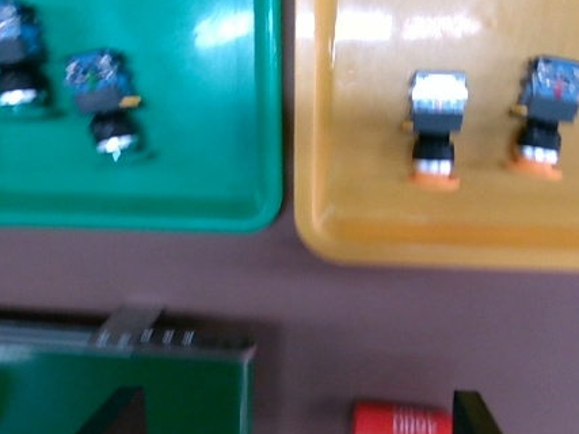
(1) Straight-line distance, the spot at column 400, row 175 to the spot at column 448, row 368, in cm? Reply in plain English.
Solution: Straight-line distance, the spot at column 400, row 175 to the spot at column 448, row 368: 16.7 centimeters.
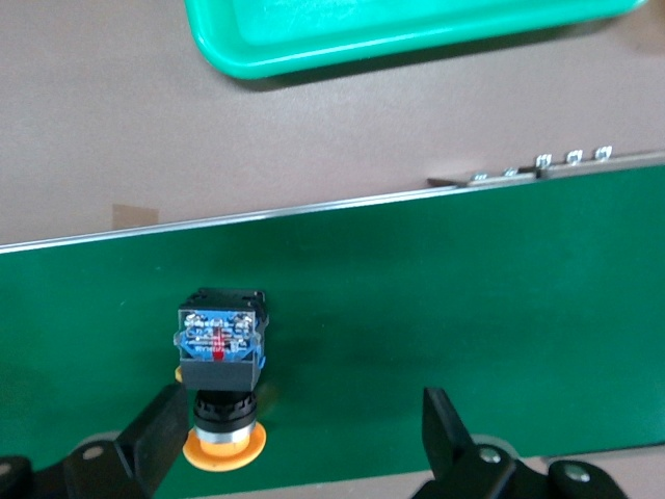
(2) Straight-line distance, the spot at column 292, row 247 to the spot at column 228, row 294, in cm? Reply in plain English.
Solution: Straight-line distance, the spot at column 292, row 247 to the spot at column 228, row 294: 3.6 centimeters.
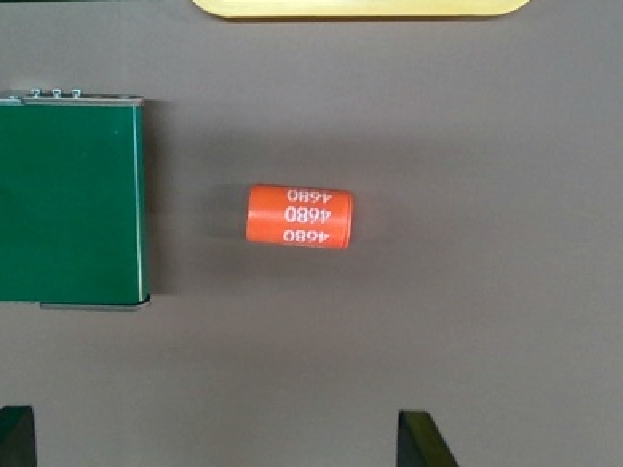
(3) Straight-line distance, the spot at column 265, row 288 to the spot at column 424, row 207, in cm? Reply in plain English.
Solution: Straight-line distance, the spot at column 265, row 288 to the spot at column 424, row 207: 15.1 centimeters.
